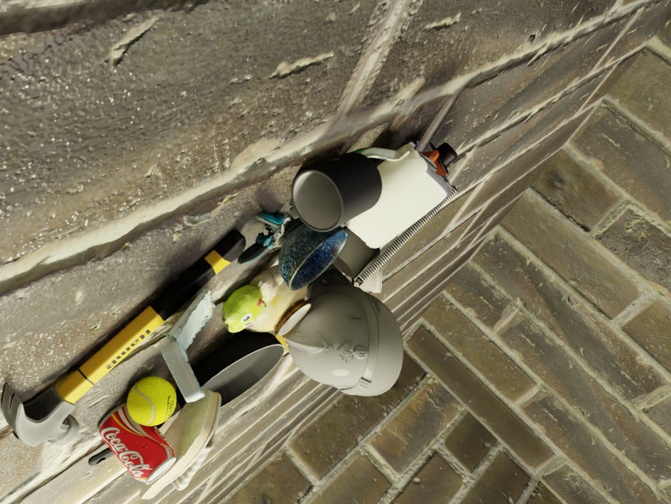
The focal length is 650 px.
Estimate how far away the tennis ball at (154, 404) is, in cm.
88.8
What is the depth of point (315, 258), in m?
0.883
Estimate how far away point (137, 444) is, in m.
0.875
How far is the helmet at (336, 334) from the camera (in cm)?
108.5
